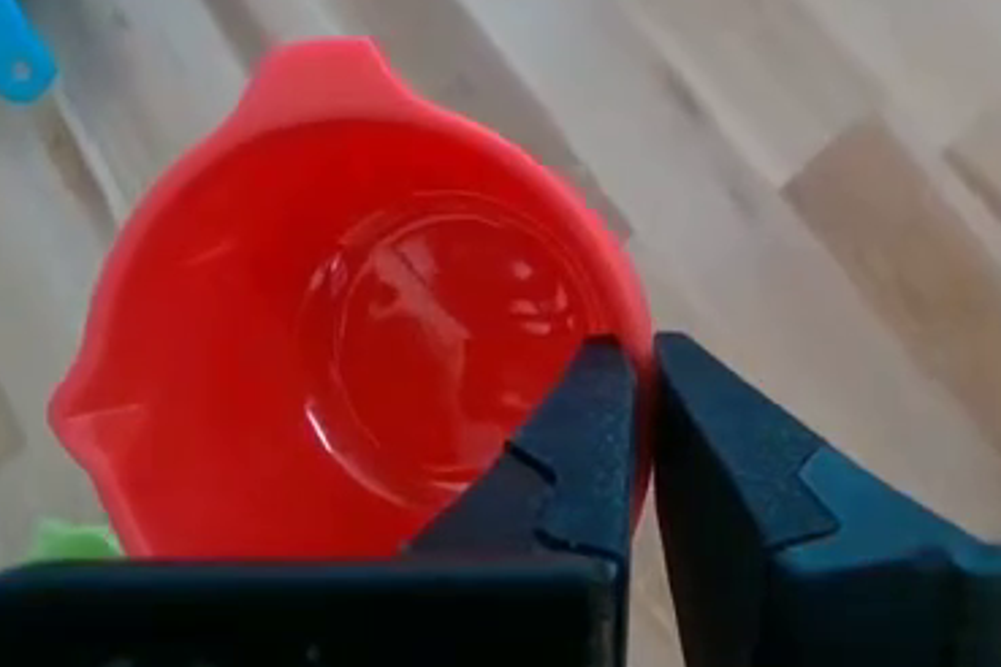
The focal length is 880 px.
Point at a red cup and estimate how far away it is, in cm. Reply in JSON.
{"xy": [364, 272], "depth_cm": 14.1}
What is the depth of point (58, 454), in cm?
38.2
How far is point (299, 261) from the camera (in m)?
0.136
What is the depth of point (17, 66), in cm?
37.2
